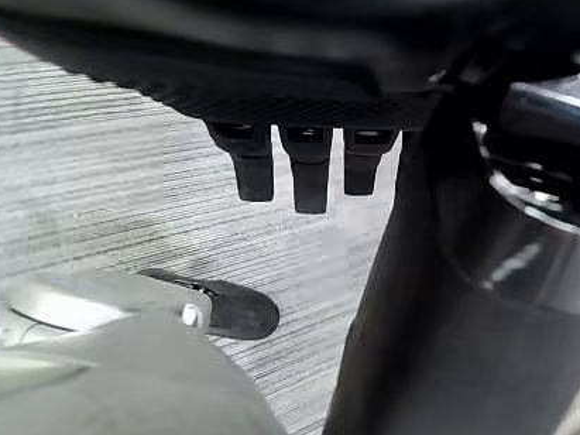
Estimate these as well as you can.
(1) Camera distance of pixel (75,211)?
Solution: Looks like 57.9 cm.
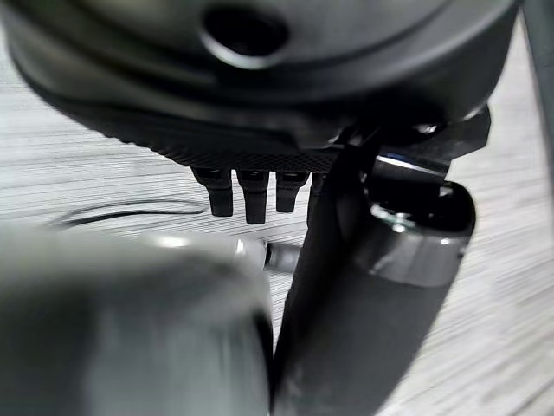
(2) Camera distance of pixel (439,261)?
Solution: Looks like 5.5 cm.
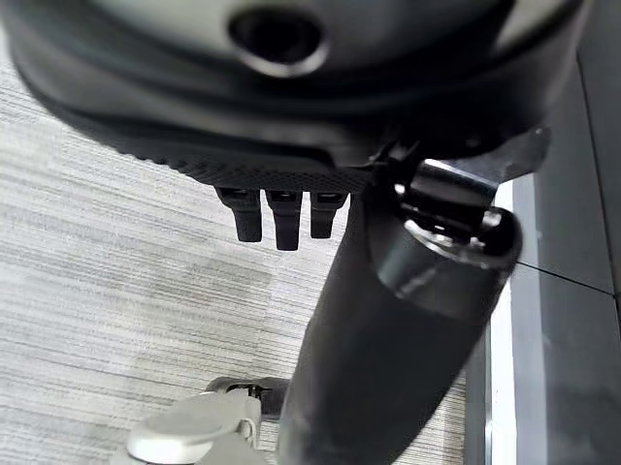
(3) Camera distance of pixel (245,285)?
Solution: Looks like 56.8 cm.
